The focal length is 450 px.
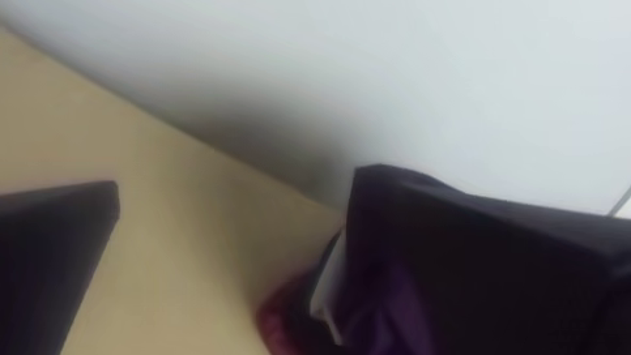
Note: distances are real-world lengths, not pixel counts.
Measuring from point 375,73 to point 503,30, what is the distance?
18.0 cm

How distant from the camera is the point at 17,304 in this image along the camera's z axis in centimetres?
6.2

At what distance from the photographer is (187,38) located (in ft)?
1.825

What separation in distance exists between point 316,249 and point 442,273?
1.312 ft

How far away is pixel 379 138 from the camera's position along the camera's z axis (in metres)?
0.631

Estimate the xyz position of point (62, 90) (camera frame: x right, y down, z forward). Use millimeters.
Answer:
(-283, -88, 439)

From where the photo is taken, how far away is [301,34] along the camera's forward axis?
0.544m

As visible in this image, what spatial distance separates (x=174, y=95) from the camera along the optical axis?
61.2 cm

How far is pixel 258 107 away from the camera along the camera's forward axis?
61.4 centimetres

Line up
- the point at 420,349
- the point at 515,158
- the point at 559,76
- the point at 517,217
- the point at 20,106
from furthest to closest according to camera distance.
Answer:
1. the point at 515,158
2. the point at 559,76
3. the point at 20,106
4. the point at 420,349
5. the point at 517,217

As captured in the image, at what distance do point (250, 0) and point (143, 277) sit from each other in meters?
0.355

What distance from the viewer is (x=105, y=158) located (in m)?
0.412

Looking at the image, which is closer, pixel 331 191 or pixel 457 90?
pixel 457 90

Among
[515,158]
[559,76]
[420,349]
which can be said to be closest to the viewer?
[420,349]

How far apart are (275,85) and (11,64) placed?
34.1 cm

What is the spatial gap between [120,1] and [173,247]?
35.4 cm

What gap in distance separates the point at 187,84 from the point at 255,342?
382mm

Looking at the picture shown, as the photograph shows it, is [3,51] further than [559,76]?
No

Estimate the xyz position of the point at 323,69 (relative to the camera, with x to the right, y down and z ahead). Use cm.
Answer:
(1.1, -13.9, 57.2)

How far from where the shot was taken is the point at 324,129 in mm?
628

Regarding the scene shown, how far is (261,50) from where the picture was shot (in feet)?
1.838

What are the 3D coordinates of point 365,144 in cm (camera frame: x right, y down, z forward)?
(7.1, -4.6, 63.9)

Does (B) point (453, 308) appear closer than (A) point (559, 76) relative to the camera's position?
Yes
